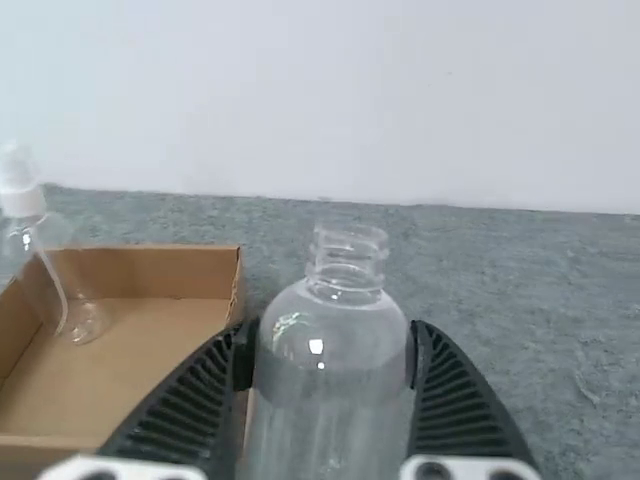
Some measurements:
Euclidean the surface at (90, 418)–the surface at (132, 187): 27.7 centimetres
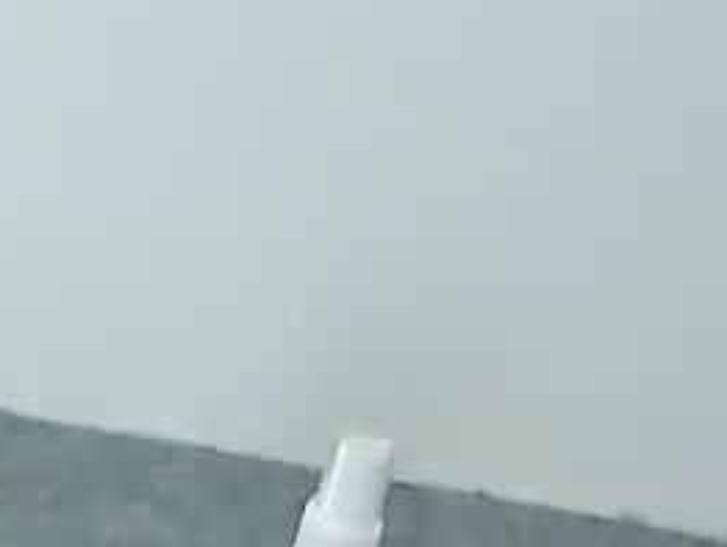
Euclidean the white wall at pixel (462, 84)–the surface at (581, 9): 4.8 centimetres
